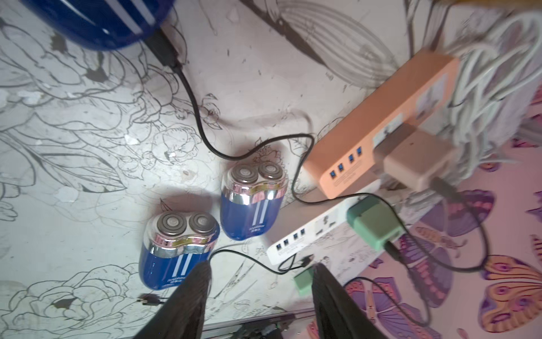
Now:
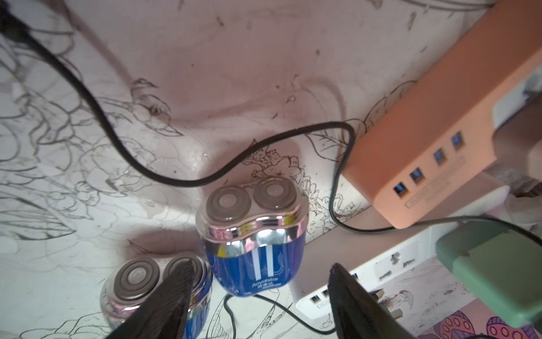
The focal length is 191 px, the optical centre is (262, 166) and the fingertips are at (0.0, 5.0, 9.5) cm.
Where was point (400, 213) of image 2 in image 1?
[331, 189]
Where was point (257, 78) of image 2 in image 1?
[270, 104]
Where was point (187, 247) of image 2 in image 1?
[199, 208]
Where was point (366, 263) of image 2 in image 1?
[310, 221]
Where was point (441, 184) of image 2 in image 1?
[351, 174]
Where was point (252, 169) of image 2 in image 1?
[254, 156]
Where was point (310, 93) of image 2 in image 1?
[294, 116]
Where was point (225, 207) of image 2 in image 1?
[244, 175]
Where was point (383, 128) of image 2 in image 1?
[327, 139]
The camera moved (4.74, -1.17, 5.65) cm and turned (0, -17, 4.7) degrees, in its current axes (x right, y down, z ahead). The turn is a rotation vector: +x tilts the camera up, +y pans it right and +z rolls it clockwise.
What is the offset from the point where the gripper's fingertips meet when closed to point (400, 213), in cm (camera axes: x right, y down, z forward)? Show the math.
Match in image 1: (331, 189)
Lens distortion: small
With the camera's turn undone = (331, 189) rotated by (0, 17, -4.7) degrees = (407, 184)
Shift in y = 184 - 213 = -29 px
Pixels from centre = 184 - 166 = 18 px
Depth = (focal length * move down - pixels from centre * move ahead) / shift = (191 * (-1.17) - 18 * 5.65) / (-29) = (-223.47 - 101.7) / (-29) = -325.17 / (-29) = 11.2 cm
Right of the camera: about 8.2 cm
Down from the camera: about 2.6 cm
From the fingertips = (right, down, depth) - fingertips = (8.2, 2.6, 11.2) - (0.0, 5.0, 9.5) = (8.2, -2.4, 1.7) cm
Is that point where the fingertips would close? no
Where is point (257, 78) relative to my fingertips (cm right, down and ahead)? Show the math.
Match in image 1: (270, 104)
Lens distortion: small
With the camera's turn undone = (270, 104) rotated by (0, 17, -4.7) degrees = (324, 98)
Shift in x = 324 - 257 = 67 px
Pixels from centre = 324 - 262 = 62 px
Depth = (focal length * move right - pixels from centre * move ahead) / shift = (191 * 4.74 - 62 * 5.65) / 67 = (905.34 - 350.3) / 67 = 555.04 / 67 = 8.3 cm
Right of the camera: about -0.2 cm
Down from the camera: about -3.6 cm
From the fingertips = (right, down, depth) - fingertips = (-0.2, -3.6, 8.3) - (0.0, 5.0, 9.5) = (-0.2, -8.6, -1.2) cm
Is that point where the fingertips would close? no
